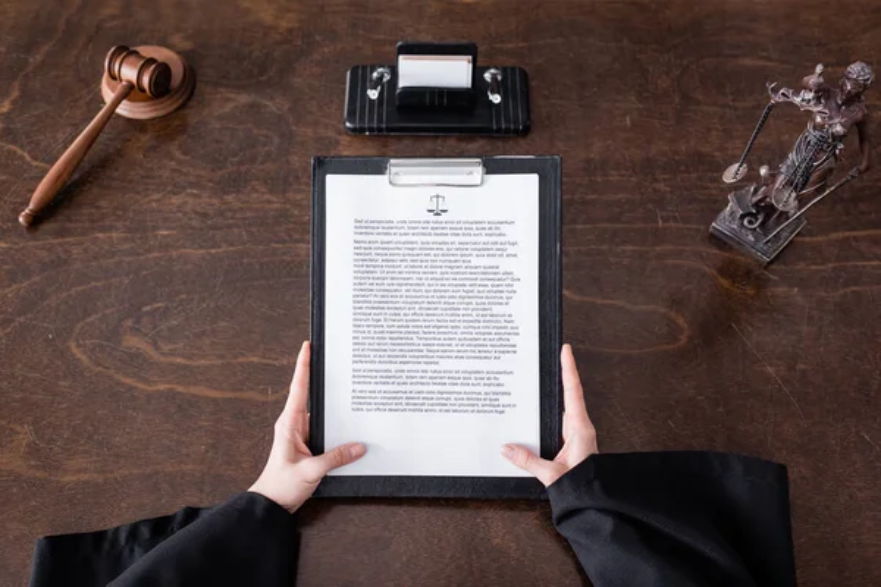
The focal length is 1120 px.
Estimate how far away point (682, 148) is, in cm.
121.0
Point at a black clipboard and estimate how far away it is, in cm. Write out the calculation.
Pixel: (544, 308)
Edge pixels: (432, 496), (458, 159)
Span in the image = √((458 − 432)² + (496 − 159)²) = 338 px
Physical span ≈ 33.4 cm
Depth = focal length × physical span ÷ span in the image = 1120 × 33.4 ÷ 338 = 110.7 cm
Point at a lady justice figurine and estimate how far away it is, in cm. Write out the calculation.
Pixel: (800, 168)
Edge pixels: (739, 248), (867, 65)
Span in the image = √((867 − 739)² + (248 − 65)²) = 223 px
Physical span ≈ 22.0 cm
Depth = focal length × physical span ÷ span in the image = 1120 × 22.0 ÷ 223 = 110.5 cm
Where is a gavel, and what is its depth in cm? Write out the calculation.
Pixel: (77, 151)
Edge pixels: (21, 222), (150, 57)
Span in the image = √((150 − 21)² + (222 − 57)²) = 209 px
Physical span ≈ 22.2 cm
Depth = focal length × physical span ÷ span in the image = 1120 × 22.2 ÷ 209 = 119.0 cm
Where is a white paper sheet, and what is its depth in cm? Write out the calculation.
Pixel: (430, 325)
Edge pixels: (430, 187), (430, 474)
Span in the image = 474 − 187 = 287 px
Physical span ≈ 28.5 cm
Depth = focal length × physical span ÷ span in the image = 1120 × 28.5 ÷ 287 = 111.2 cm
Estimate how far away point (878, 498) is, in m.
1.095
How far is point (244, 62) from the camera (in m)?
1.250
